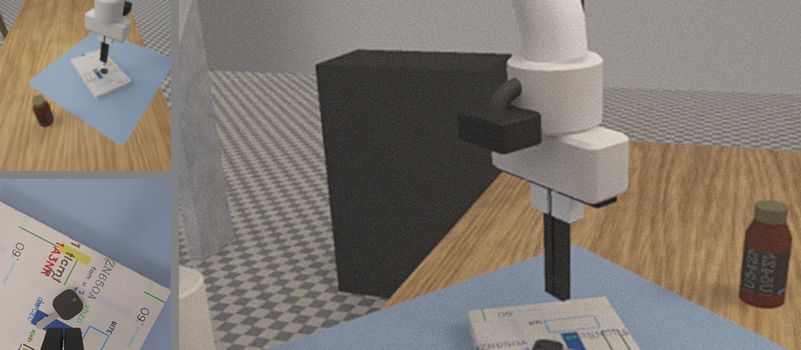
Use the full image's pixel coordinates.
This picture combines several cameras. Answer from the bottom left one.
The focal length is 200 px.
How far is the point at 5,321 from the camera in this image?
0.188 m

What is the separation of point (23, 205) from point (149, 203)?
0.128 metres

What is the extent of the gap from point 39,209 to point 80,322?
0.390ft

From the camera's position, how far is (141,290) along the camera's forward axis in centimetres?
19.7

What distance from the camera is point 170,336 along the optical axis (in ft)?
0.717

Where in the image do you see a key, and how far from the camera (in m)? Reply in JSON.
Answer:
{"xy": [63, 308], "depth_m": 0.188}

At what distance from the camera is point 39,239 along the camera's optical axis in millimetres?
188

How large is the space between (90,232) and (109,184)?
5.2 centimetres

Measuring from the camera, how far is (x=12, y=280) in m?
0.187

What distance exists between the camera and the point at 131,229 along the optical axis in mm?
211

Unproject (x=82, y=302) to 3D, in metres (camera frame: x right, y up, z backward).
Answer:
(-0.003, -0.036, -0.190)

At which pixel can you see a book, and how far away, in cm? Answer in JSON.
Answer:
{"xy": [26, 281], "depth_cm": 18.8}

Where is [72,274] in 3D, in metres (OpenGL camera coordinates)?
(-0.012, -0.010, -0.191)

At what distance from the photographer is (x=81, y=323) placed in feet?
0.635

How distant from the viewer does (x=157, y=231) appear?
0.214 m
